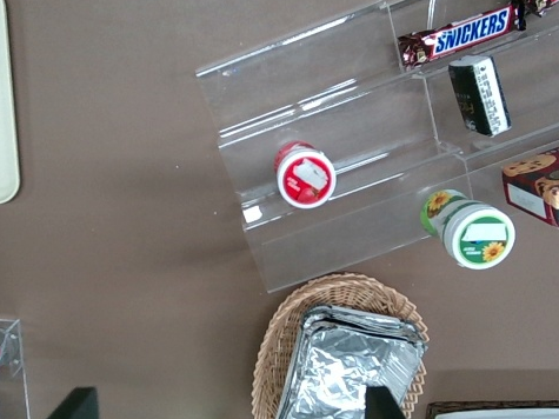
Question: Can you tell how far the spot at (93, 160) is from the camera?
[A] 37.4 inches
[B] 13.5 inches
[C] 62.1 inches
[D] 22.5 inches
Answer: D

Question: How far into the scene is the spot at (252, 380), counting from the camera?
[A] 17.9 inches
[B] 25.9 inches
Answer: B

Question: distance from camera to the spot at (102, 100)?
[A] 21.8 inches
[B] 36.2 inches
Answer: A

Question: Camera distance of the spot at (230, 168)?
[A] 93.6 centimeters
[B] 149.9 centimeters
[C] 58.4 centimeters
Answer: C

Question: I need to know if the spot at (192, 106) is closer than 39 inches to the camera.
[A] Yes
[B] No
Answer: A

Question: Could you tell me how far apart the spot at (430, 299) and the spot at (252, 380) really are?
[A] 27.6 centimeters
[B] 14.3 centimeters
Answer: A

